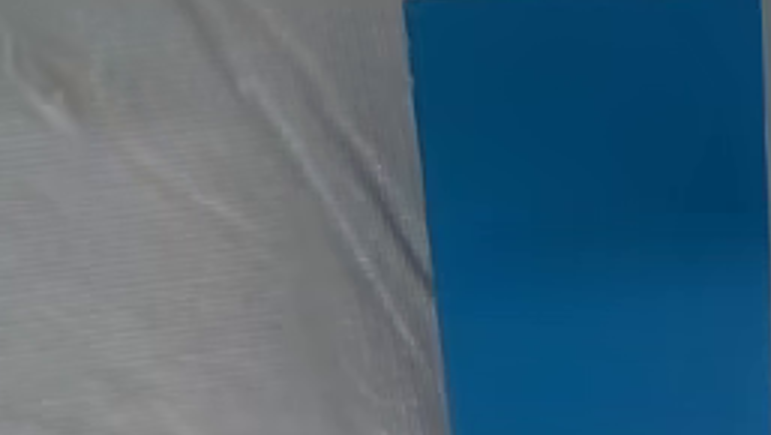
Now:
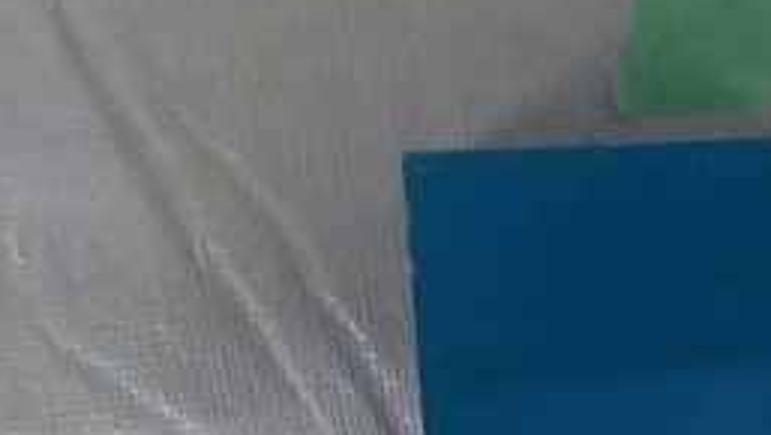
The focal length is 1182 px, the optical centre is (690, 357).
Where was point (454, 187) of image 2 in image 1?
[442, 25]
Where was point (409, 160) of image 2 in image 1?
[408, 3]
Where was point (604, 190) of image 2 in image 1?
[545, 26]
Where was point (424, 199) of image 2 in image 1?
[421, 33]
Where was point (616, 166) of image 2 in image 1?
[553, 9]
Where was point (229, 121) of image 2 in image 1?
out of view
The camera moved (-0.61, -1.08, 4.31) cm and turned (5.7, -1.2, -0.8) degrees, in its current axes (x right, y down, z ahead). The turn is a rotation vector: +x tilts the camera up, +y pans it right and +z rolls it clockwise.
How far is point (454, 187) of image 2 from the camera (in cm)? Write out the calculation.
In image 1: (442, 25)
Lens distortion: small
Without the rotation = (442, 25) rotated by (-5.7, 1.2, 0.8) degrees = (477, 147)
Parallax in y = 147 − 187 = -40 px
Pixels from centre = 147 − 357 = -210 px
Depth = (focal length × move down − pixels from centre × move ahead) / parallax = (1182 × (-1.08) − (-210) × 4.31) / (-40) = (-1276.56 − (-905.1)) / (-40) = -371.46 / (-40) = 9.3 cm
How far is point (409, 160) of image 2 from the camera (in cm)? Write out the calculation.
In image 1: (408, 3)
Lens distortion: small
Without the rotation = (408, 3) rotated by (-5.7, 1.2, 0.8) degrees = (445, 126)
Parallax in x = 445 − 409 = 36 px
Pixels from centre = 445 − 690 = -245 px
Depth = (focal length × move right − pixels from centre × move ahead) / parallax = (1182 × (-0.61) − (-245) × 4.31) / 36 = (-721.02 − (-1055.95)) / 36 = 334.93 / 36 = 9.3 cm
